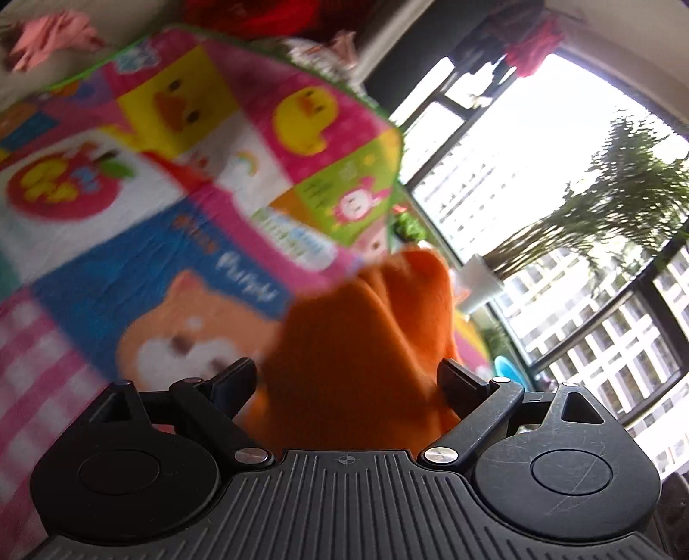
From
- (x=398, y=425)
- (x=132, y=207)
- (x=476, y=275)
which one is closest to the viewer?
(x=398, y=425)

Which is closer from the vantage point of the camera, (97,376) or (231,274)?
(97,376)

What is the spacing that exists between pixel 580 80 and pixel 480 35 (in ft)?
3.166

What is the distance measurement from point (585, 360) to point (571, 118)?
182.9cm

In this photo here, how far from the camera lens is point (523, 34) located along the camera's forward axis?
138.1cm

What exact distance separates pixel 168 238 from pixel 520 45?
236.8 cm

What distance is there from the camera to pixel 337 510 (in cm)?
4.7

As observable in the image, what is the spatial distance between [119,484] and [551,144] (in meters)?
2.811

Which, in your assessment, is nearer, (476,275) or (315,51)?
(315,51)

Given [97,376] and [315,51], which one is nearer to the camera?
[97,376]

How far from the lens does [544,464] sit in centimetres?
5.2

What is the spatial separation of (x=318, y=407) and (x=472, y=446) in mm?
62

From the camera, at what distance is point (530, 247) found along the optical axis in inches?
66.43

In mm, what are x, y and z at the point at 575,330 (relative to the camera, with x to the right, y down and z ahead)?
(1490, 292, 1676)

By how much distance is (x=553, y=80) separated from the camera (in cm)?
189.6

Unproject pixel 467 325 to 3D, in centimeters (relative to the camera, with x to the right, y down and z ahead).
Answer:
(24.1, 7.9, 59.5)

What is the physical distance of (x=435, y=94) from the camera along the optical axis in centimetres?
291.0

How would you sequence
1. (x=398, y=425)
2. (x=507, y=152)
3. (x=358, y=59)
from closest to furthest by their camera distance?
(x=398, y=425) < (x=358, y=59) < (x=507, y=152)

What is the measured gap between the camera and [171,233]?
0.264 m

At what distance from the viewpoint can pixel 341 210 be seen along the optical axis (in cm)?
67.8

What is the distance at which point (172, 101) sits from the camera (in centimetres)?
48.2

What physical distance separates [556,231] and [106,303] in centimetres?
203.8

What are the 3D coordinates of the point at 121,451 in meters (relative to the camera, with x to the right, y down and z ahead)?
(-0.051, 0.038, 0.054)
